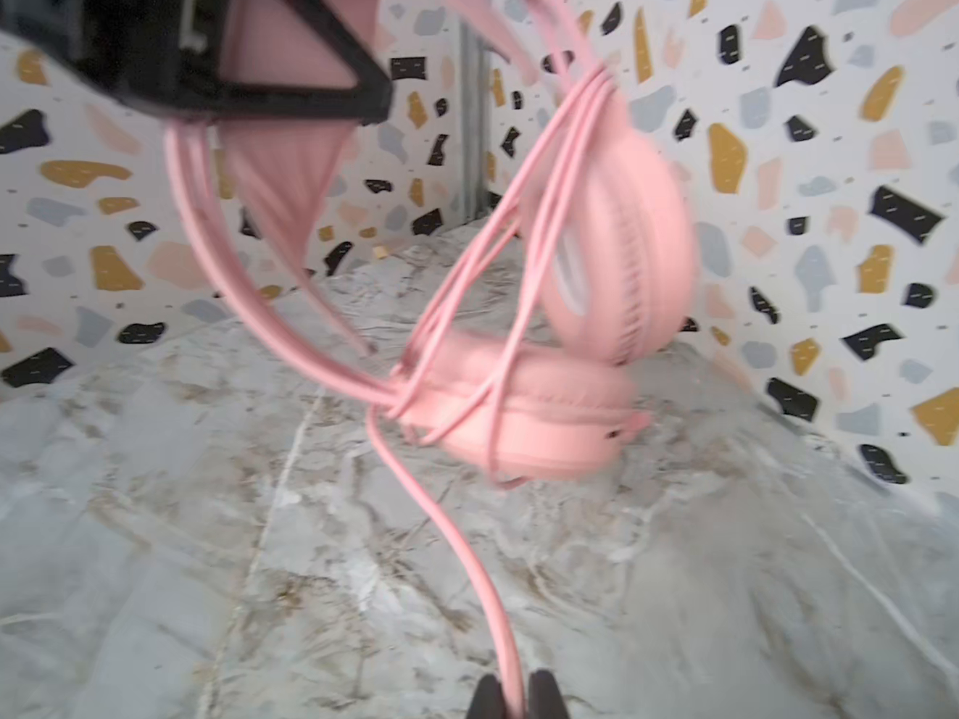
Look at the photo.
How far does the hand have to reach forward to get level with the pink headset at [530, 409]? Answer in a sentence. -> Projected onto the approach axis, the distance from the fingertips to the pink headset at [530, 409] comes to 11.1 centimetres.
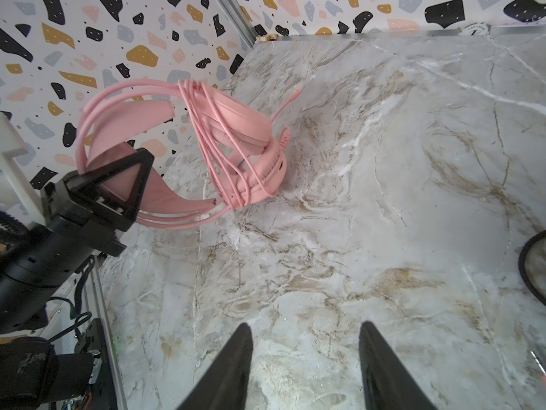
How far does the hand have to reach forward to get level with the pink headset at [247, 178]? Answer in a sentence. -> Projected onto the approach axis, the distance from the fingertips to the pink headset at [247, 178] comes to 21.2 centimetres.
